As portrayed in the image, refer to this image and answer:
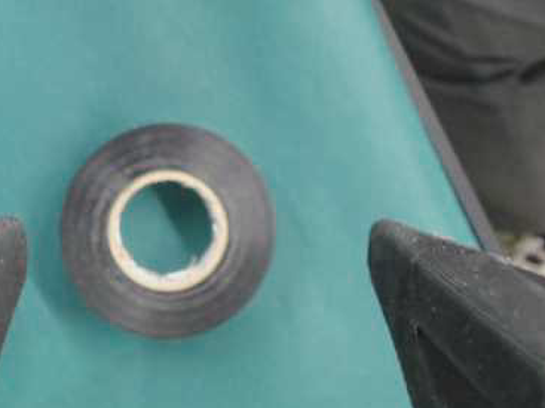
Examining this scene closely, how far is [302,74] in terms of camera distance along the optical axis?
312 mm

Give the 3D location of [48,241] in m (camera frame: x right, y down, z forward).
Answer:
(-0.073, 0.012, 0.302)

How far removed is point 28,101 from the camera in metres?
0.30

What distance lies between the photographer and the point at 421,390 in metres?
0.14

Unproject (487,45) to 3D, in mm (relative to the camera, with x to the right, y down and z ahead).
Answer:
(155, -115, 699)

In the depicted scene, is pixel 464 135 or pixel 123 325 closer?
pixel 123 325

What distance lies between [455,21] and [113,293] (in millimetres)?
476

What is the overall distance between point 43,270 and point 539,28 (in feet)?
1.58

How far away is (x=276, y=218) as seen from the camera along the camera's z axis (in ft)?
1.02

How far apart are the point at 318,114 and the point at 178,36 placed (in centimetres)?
5.2

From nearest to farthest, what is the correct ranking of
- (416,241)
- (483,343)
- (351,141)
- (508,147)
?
1. (483,343)
2. (416,241)
3. (351,141)
4. (508,147)

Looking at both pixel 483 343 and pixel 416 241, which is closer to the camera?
pixel 483 343

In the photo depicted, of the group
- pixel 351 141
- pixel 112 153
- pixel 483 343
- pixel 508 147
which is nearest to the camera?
pixel 483 343

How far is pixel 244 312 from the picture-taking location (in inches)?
12.30

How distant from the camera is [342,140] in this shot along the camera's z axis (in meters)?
0.32

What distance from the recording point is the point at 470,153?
32.14 inches

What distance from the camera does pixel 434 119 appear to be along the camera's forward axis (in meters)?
0.34

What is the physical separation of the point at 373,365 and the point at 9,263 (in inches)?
7.48

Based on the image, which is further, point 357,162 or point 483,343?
point 357,162

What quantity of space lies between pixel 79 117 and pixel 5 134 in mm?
24

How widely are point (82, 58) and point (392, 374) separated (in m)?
0.15

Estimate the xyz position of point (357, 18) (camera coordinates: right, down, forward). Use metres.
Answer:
(0.028, -0.061, 0.315)

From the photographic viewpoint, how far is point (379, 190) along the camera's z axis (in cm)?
31.7
